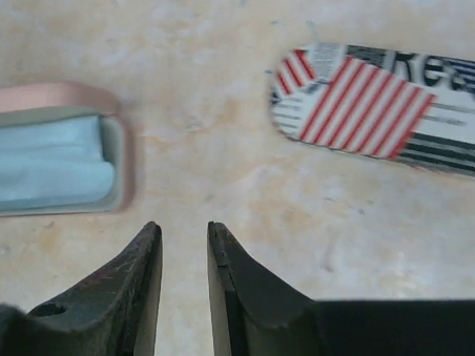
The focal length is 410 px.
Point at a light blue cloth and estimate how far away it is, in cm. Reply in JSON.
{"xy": [43, 164], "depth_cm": 30.3}
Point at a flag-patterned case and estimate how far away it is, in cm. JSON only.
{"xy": [440, 112], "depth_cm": 21.6}
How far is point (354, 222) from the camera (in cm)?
25.4
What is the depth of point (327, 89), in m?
0.233
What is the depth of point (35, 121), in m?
0.277
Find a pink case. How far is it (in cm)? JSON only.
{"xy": [24, 104], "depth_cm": 22.4}
